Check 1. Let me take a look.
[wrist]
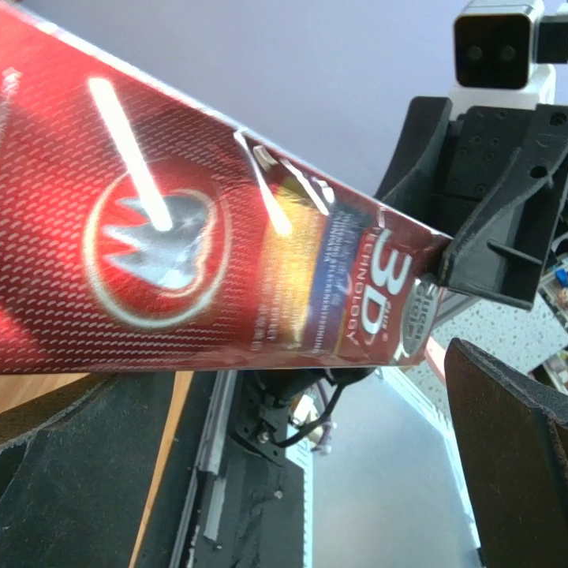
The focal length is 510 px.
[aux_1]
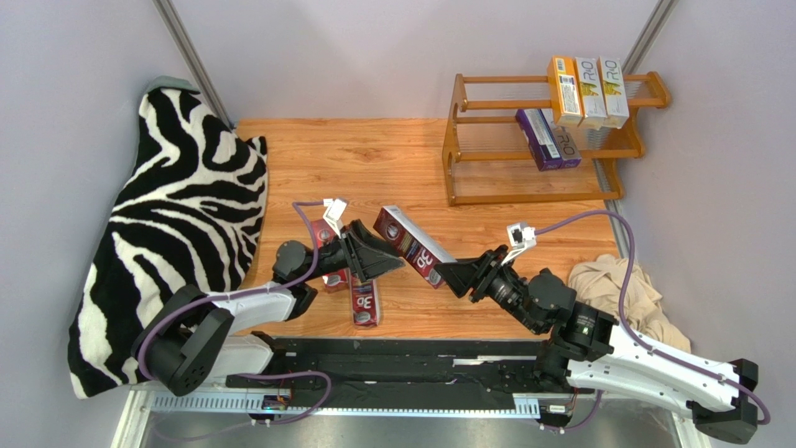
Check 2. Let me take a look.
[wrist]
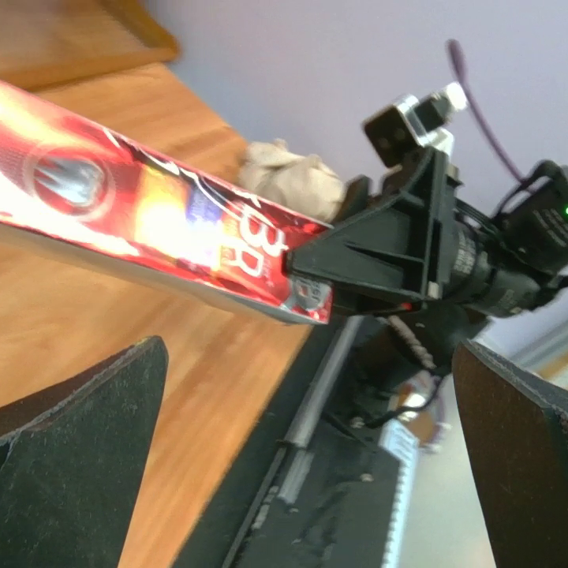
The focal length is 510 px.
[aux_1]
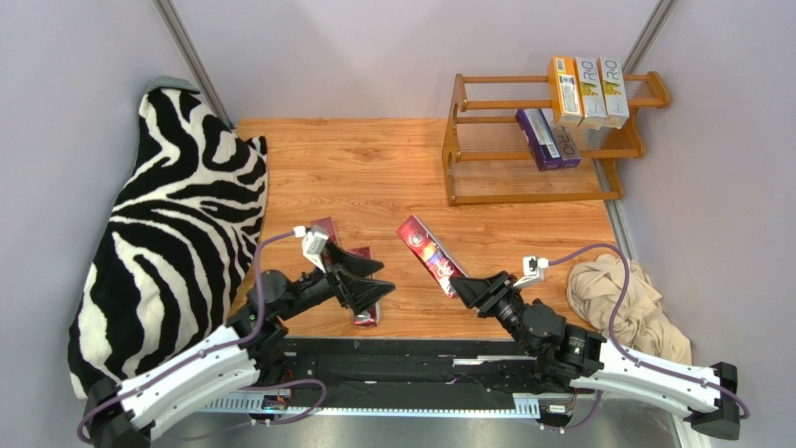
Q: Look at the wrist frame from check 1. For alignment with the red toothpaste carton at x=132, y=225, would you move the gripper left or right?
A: Left, as far as I can tell.
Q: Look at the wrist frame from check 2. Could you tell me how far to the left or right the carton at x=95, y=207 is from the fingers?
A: Something like 0.09 meters to the left.
